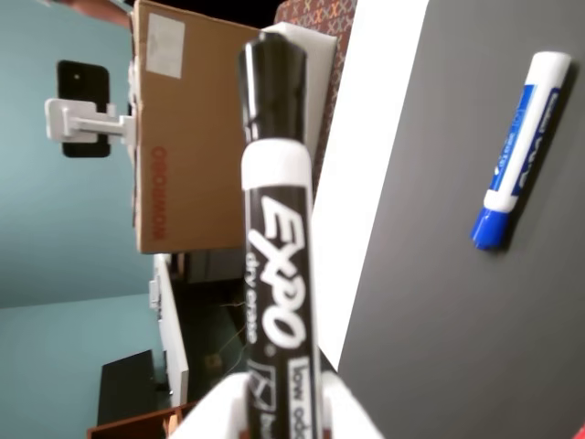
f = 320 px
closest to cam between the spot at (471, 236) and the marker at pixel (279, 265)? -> Pretty sure it's the marker at pixel (279, 265).
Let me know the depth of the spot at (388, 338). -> About 31.0 centimeters.
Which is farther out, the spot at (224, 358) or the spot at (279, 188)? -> That's the spot at (224, 358).
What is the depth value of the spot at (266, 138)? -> The depth is 7.7 centimeters.
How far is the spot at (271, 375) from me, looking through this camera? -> About 7.5 centimeters from the camera.
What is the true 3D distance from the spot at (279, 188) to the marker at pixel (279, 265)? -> Estimated: 1.8 centimeters.
